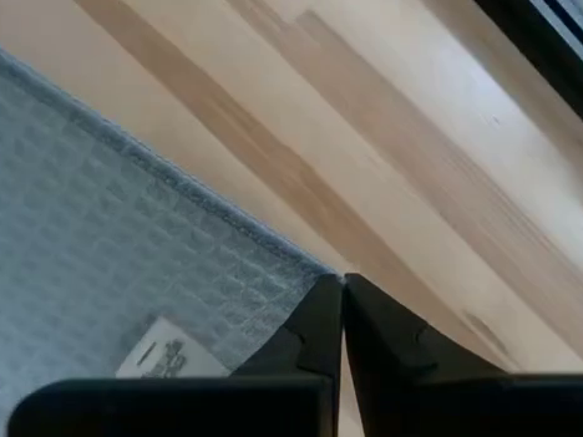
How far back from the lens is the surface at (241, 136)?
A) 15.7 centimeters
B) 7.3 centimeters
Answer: A
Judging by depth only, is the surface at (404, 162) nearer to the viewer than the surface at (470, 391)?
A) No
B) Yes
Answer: A
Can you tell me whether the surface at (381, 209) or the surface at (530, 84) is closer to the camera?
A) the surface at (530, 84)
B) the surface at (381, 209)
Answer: B
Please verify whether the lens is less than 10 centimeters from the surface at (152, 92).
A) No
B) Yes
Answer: A
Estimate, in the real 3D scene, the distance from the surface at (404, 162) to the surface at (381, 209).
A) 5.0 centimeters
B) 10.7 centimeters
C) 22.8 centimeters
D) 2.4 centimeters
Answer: D
